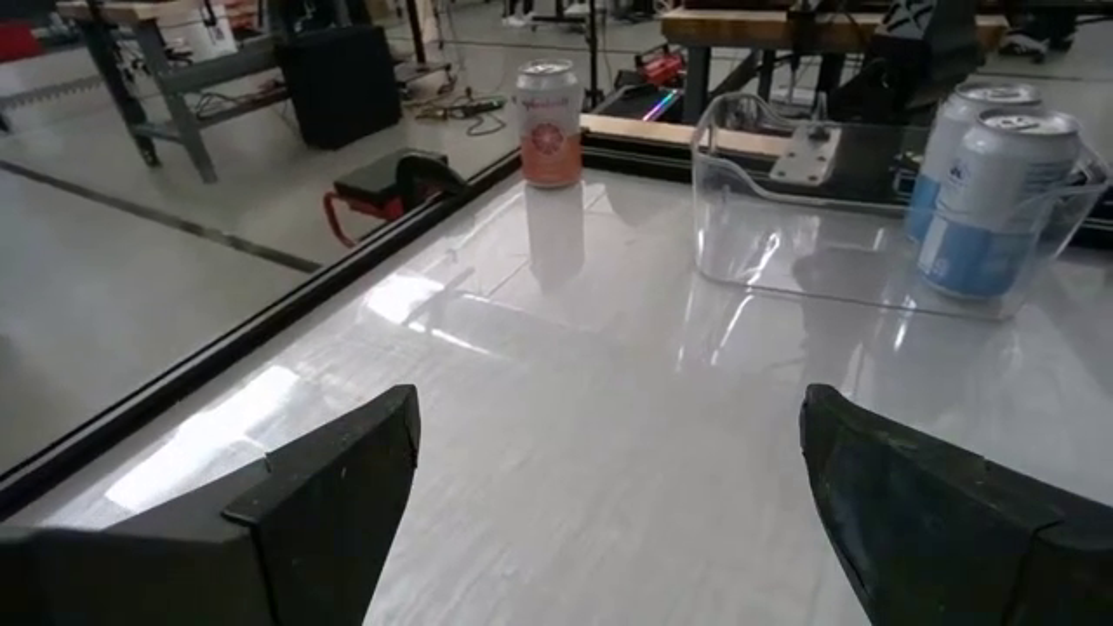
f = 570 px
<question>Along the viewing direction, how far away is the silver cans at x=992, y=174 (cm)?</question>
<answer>Approx. 36.7 cm</answer>
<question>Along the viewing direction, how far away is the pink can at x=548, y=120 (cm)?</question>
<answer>Approx. 58.7 cm</answer>
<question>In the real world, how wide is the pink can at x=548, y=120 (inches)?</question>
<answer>Approx. 2.6 in</answer>
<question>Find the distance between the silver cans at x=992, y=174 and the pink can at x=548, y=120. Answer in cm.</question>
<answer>Approx. 38.6 cm</answer>
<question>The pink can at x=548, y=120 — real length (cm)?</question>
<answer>Approx. 13.1 cm</answer>
